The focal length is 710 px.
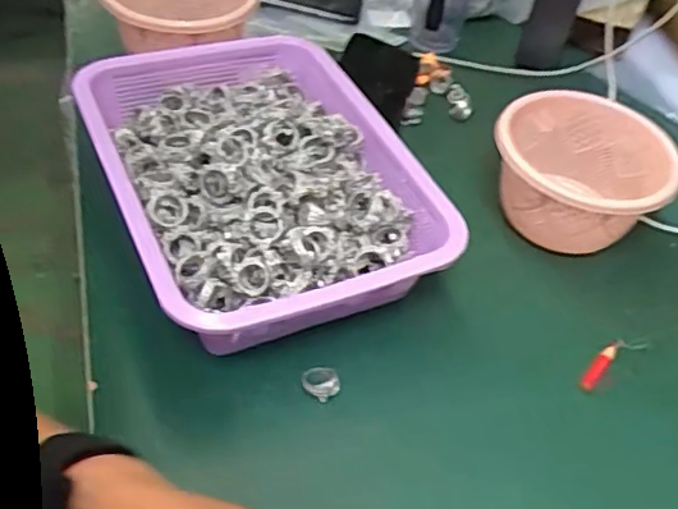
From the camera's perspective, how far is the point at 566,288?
0.594 metres

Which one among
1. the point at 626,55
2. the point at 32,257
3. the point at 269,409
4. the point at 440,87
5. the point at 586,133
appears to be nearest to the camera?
the point at 269,409

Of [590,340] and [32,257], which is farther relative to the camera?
[32,257]

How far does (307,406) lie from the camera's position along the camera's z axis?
1.620ft

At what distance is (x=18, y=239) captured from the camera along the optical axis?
1.489 meters

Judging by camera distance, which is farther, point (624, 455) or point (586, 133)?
point (586, 133)

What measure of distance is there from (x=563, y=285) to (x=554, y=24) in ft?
1.292

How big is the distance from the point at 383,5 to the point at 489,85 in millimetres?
186

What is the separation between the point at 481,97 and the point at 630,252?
9.90 inches

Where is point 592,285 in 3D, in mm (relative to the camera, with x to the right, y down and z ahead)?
(214, 26, 602)

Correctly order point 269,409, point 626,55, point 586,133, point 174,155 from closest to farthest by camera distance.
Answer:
point 269,409
point 174,155
point 586,133
point 626,55

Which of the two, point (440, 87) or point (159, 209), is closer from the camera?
point (159, 209)

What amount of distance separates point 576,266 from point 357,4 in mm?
459

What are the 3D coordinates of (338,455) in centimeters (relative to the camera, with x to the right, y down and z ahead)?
(0.0, 13.6, 48.0)

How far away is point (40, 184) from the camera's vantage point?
4.878ft

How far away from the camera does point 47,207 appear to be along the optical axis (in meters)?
1.487

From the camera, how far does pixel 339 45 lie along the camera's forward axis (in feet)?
2.636

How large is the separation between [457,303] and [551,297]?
87mm

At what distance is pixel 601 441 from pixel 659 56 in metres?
0.555

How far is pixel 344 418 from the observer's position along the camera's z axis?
491 mm

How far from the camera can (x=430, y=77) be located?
2.575 ft

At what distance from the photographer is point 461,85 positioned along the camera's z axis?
2.600 feet

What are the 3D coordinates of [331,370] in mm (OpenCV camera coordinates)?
(-5, 82, 503)
